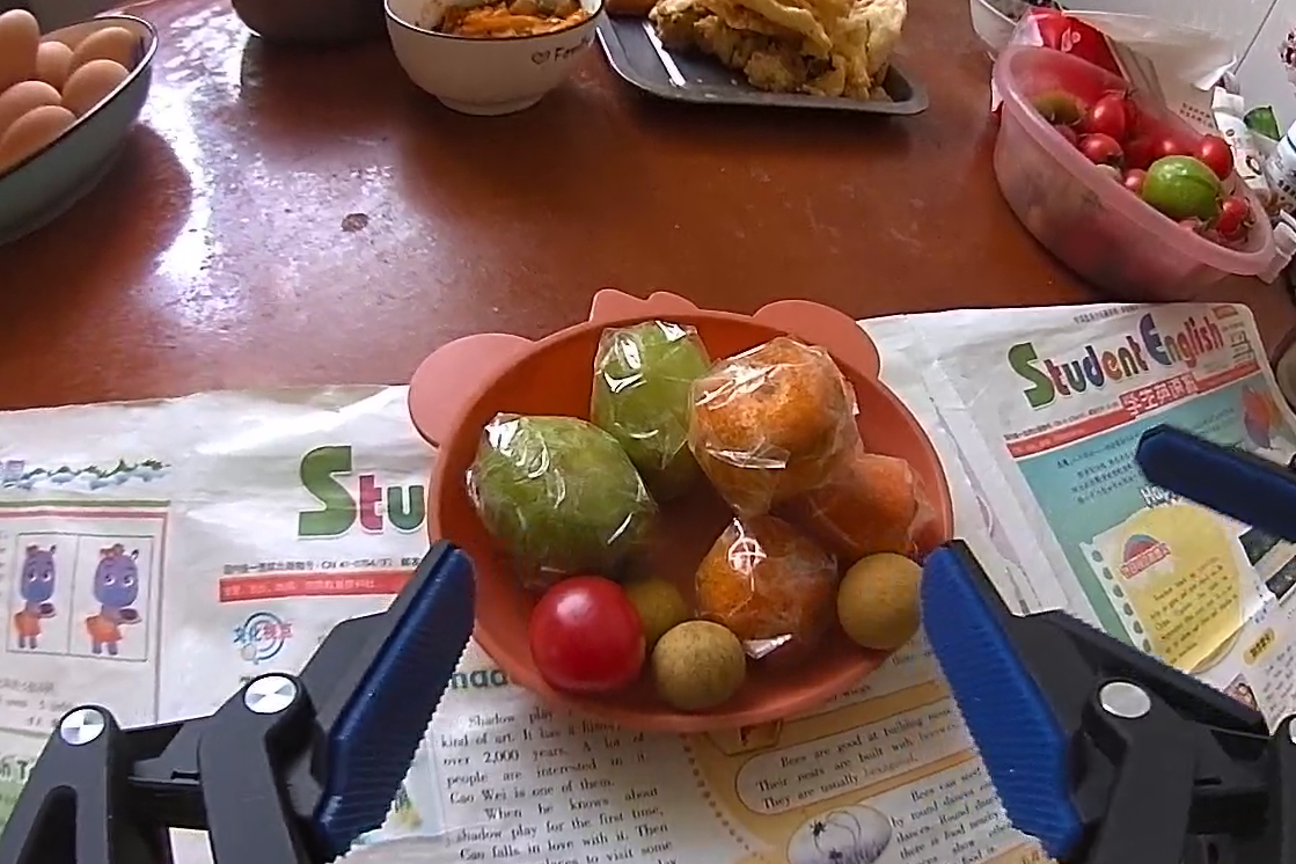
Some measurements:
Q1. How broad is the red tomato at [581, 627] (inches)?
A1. 1.0

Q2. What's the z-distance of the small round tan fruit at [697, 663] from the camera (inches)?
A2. 6.4

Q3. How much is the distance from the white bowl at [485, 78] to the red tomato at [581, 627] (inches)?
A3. 10.1

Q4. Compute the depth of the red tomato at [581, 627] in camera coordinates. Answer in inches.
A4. 6.1

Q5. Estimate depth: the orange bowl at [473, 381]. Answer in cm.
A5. 20.6

